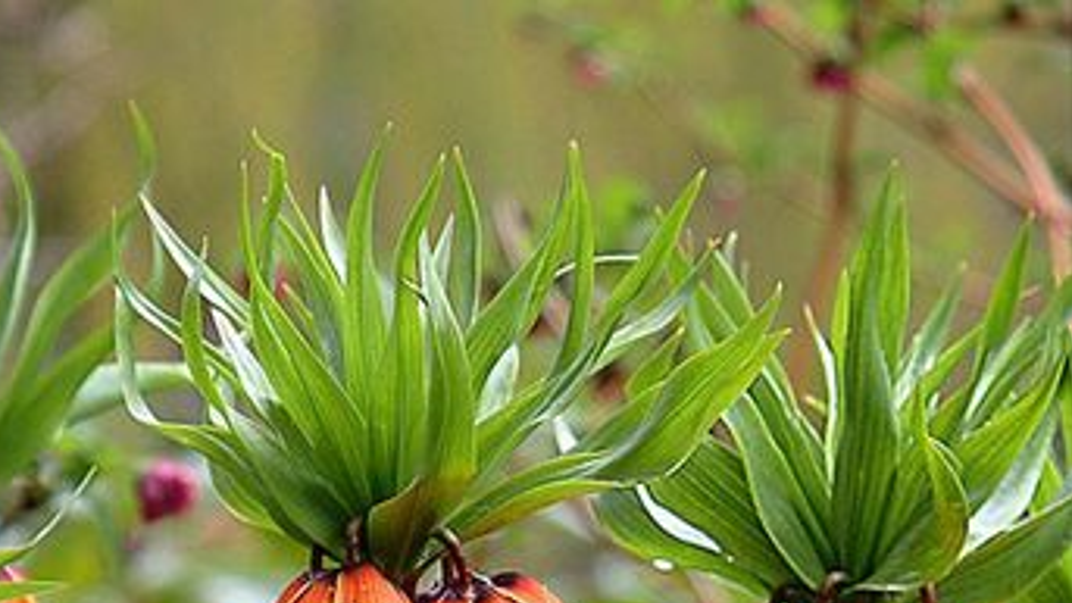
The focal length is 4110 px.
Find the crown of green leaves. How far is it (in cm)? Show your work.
Position in the image: (429, 367)
Edges: (123, 367), (767, 360)
Apparent size = sqrt((767 - 123)^2 + (367 - 360)^2) = 644 px
Physical size: about 13.2 cm
Depth = focal length * physical size / apparent size = 4110 * 13.2 / 644 = 84.2 cm
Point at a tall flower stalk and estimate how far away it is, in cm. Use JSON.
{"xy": [395, 579], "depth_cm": 85.5}
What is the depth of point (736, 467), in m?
0.885
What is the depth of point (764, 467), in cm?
86.8
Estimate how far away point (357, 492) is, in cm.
85.0
